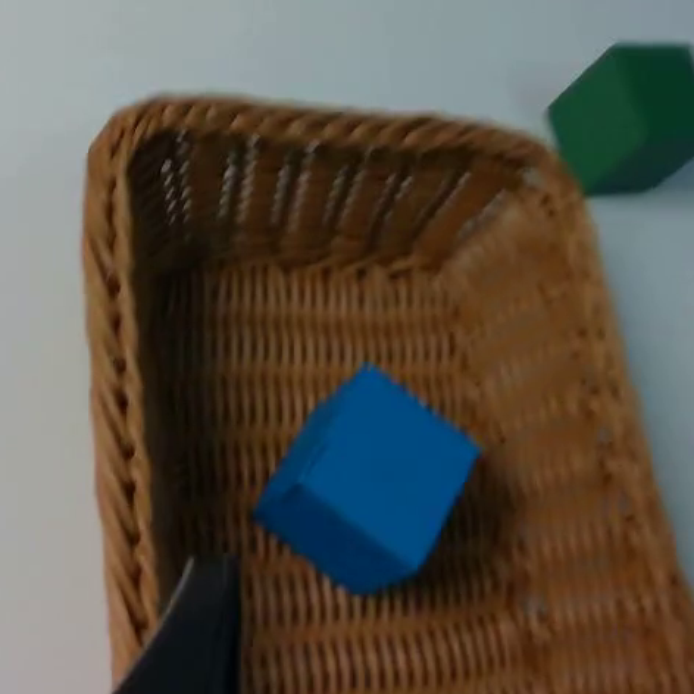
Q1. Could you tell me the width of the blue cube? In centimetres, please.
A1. 6.3 cm

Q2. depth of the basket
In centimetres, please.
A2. 28.1 cm

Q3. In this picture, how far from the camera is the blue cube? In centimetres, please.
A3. 29.9 cm

